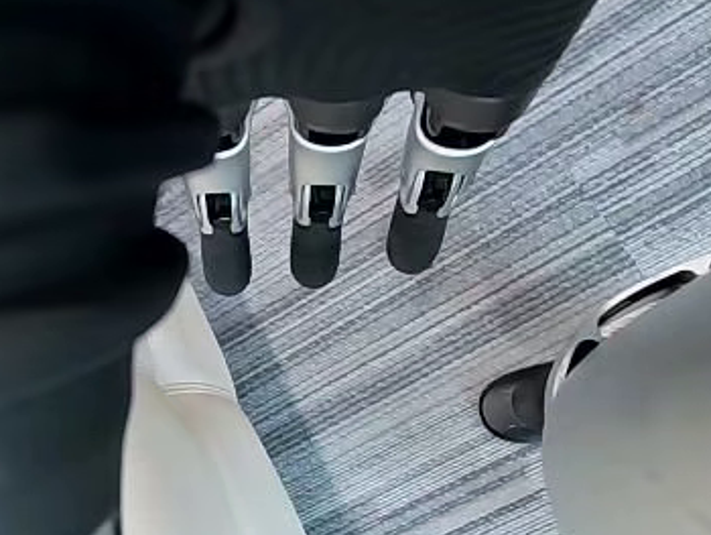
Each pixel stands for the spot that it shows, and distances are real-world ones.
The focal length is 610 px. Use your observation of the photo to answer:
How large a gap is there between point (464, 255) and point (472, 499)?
22.3cm

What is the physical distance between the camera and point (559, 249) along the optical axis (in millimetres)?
579

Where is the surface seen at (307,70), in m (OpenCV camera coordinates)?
(-0.006, -0.026, 0.083)

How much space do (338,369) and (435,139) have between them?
1.567ft

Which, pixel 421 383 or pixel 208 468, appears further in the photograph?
pixel 421 383

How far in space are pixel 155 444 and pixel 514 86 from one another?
31.7 cm

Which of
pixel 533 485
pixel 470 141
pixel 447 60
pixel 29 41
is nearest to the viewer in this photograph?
pixel 29 41

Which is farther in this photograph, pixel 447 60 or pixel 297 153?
pixel 297 153

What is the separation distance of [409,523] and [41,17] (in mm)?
587

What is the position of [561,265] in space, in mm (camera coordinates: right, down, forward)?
(179, 0, 576)

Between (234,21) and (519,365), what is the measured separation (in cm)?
54.0

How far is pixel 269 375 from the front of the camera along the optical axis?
1.994ft

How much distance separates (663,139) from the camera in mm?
582

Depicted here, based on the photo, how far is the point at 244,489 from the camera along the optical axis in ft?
1.441

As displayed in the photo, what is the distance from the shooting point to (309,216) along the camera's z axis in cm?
17.3

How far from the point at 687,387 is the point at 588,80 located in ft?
1.657

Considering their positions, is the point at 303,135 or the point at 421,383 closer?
the point at 303,135

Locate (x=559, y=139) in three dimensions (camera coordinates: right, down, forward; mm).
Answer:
(180, -113, 598)

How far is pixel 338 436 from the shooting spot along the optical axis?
58.6 centimetres

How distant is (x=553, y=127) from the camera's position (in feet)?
1.973

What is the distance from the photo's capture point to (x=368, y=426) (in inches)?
22.99

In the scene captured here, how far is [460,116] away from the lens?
0.416 feet

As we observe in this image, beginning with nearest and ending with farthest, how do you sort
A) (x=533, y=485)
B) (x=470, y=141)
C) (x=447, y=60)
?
(x=447, y=60) → (x=470, y=141) → (x=533, y=485)
